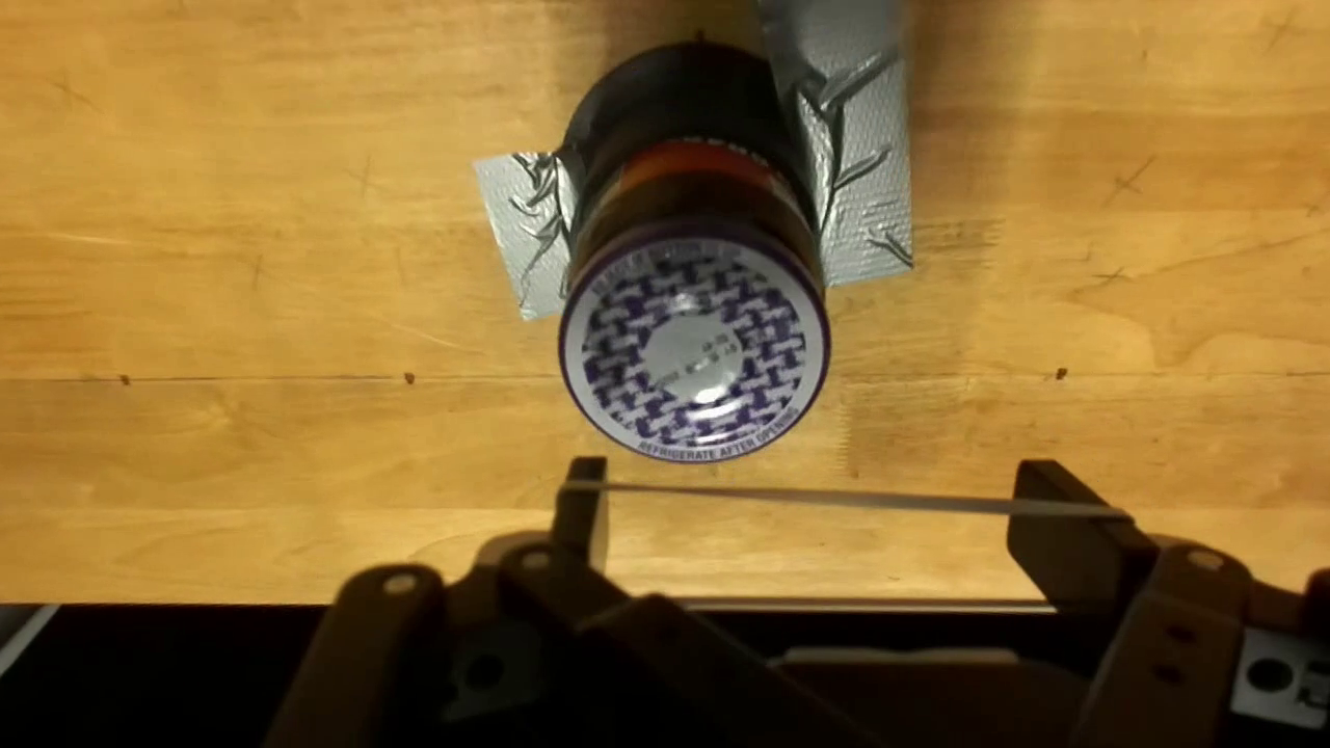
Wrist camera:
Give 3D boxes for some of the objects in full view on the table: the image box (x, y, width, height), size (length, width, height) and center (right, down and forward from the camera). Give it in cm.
- glass jam jar: [559, 44, 271, 418]; [7.9, 7.3, 13.8]; [0.8, -4.9, 23.4] cm

